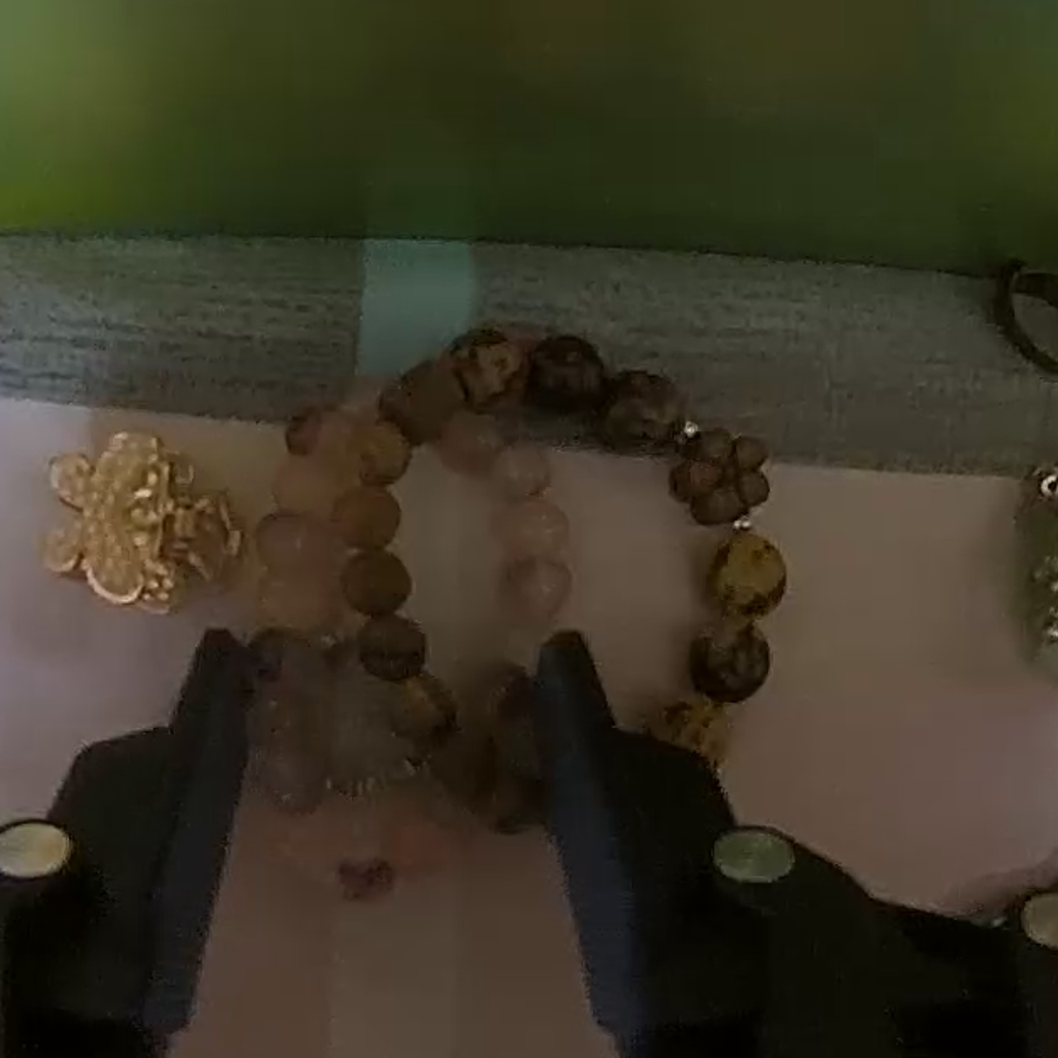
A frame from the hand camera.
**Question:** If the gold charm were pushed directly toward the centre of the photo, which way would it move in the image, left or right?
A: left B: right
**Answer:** B

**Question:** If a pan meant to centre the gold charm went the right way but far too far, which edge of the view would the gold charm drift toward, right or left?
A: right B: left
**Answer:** A

